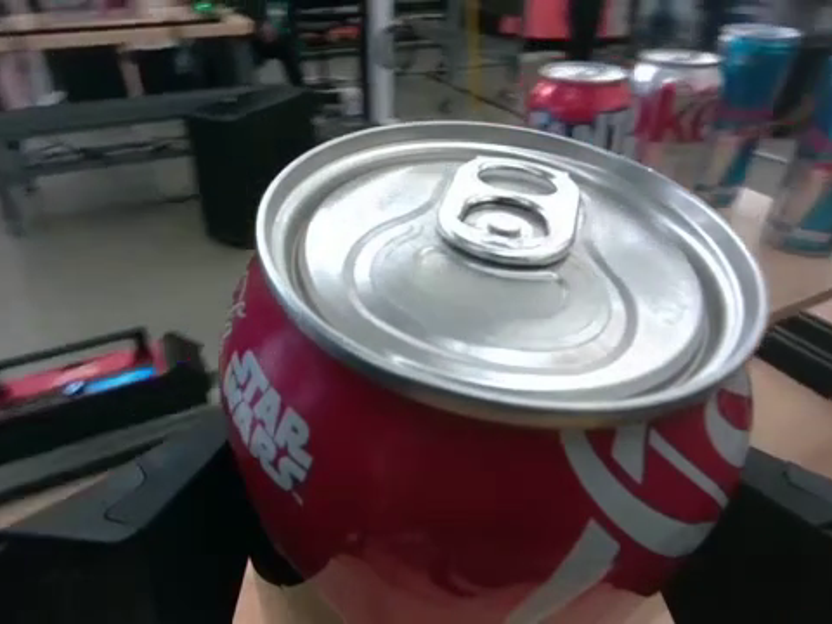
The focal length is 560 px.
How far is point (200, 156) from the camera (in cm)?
237.1
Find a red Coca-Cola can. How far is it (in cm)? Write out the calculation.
Location: (494, 326)
Edge pixels: (221, 372), (742, 372)
Size in pixels = 742 - 221 = 521 px
Actual size ≈ 6.4 cm
Distance = focal length · actual size / size in pixels = 560 · 6.4 / 521 = 6.9 cm
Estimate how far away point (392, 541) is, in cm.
6.0
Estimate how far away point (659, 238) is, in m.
0.080
